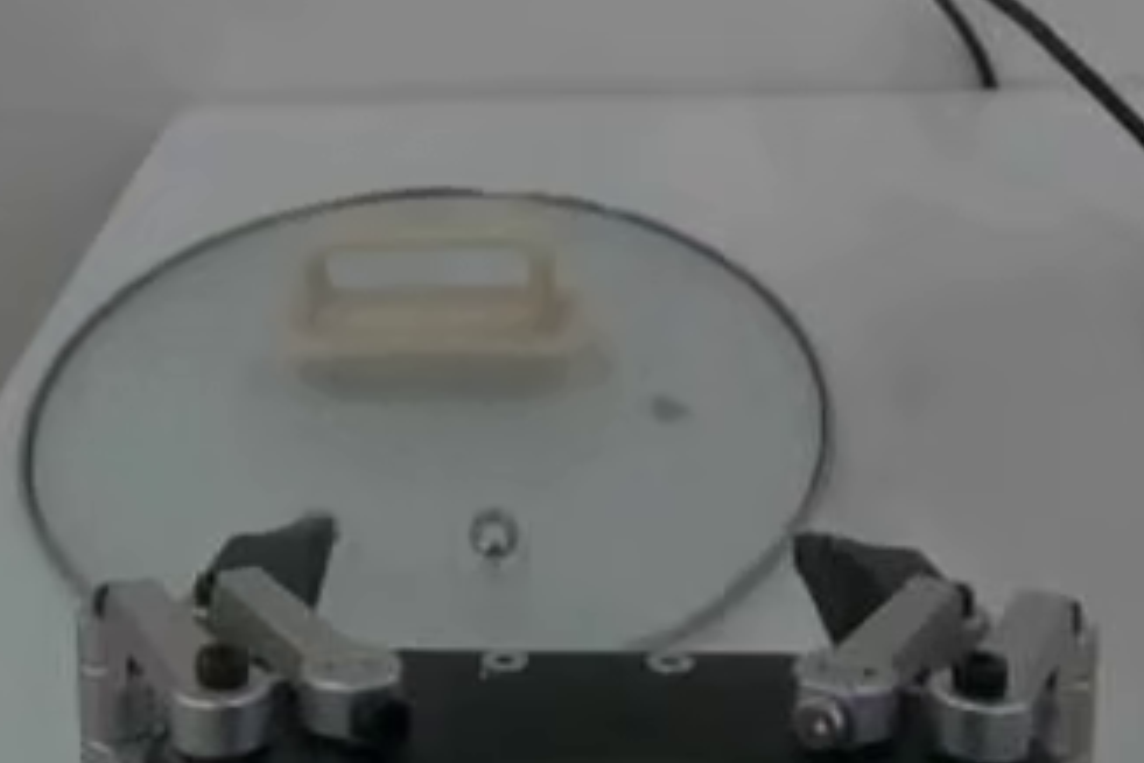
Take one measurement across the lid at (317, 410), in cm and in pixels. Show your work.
Actual size ≈ 28.0 cm
Edges: (40, 395), (826, 439)
Apparent size = sqrt((826 - 40)^2 + (439 - 395)^2) = 787 px
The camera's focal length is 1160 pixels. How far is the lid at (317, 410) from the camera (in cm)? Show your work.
Distance = focal length * actual size / apparent size = 1160 * 28.0 / 787 = 41.3 cm
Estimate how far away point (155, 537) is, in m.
0.356
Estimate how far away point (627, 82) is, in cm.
63.7
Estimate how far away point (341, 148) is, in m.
0.588
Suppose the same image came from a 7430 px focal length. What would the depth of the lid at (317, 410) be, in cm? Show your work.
Distance = focal length * actual size / apparent size = 7430 * 28.0 / 787 = 264.3 cm
